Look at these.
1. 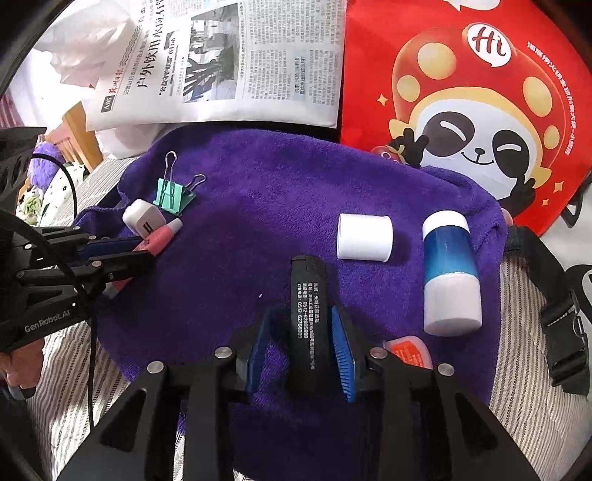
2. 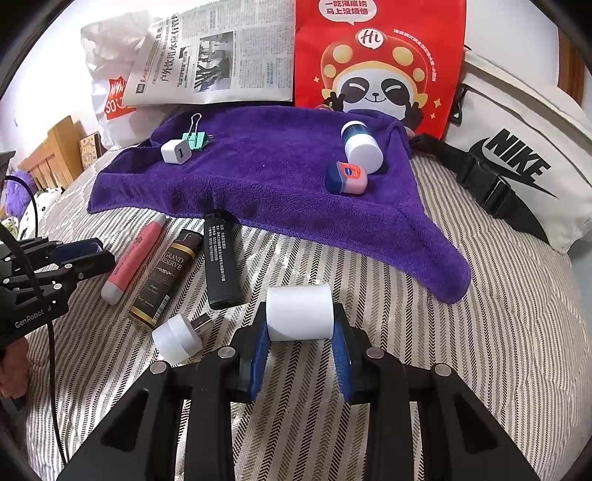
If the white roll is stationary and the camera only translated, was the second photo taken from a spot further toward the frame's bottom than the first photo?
no

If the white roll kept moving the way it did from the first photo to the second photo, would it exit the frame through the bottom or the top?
the bottom

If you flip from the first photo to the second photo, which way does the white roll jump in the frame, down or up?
down

